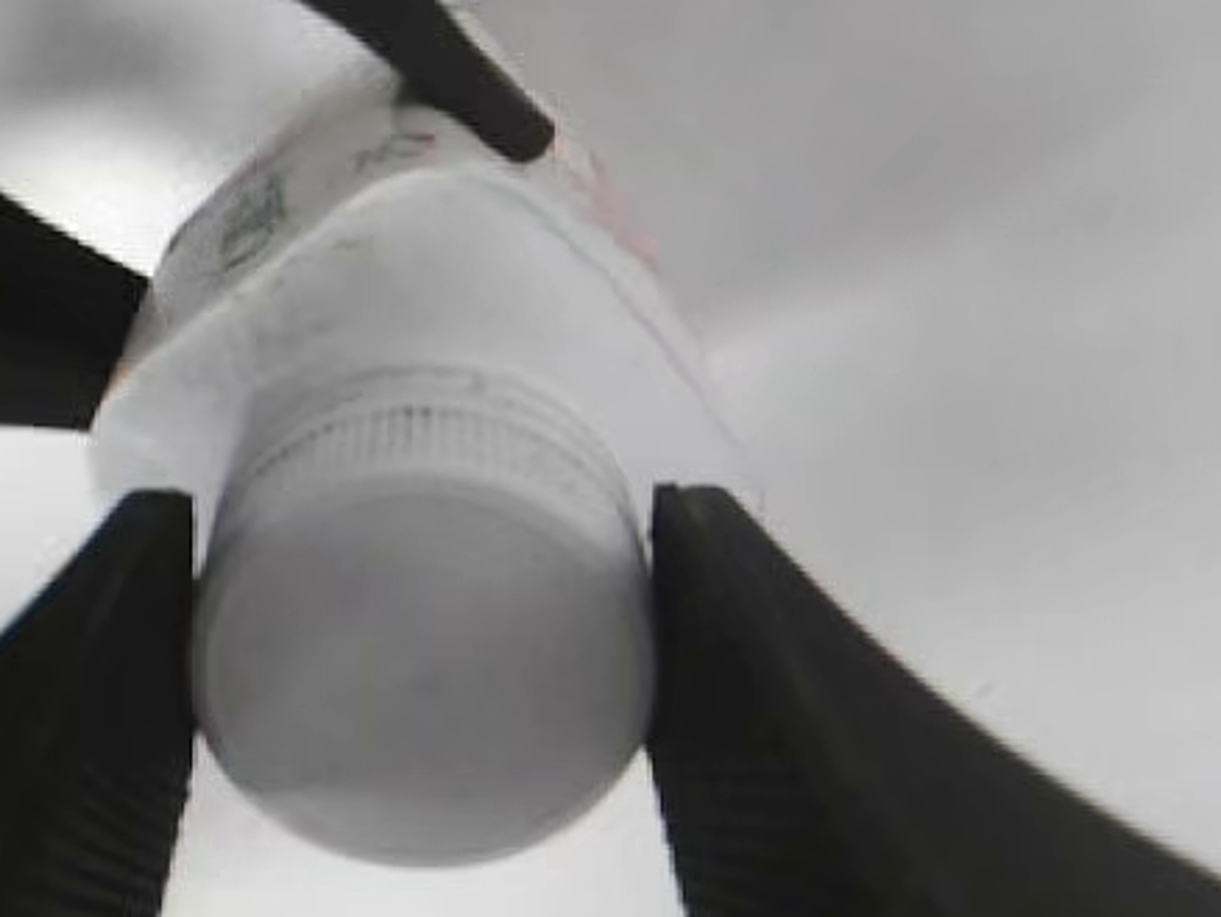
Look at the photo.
(1) Is the matt white plastic cap seen at (425,634) narrow enough to fit in a gripper that opens to 7 cm? Return JSON.
Solution: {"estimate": true}
(2) Identify the direction, left or right, in which the bottle must move to be horizontally centred in the picture. Return JSON.
Solution: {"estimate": "right"}
(3) Assuming the matt white plastic cap seen at (425,634) stays put, should the bottle be carried down or up in the picture to reach it? Return JSON.
Solution: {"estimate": "down"}
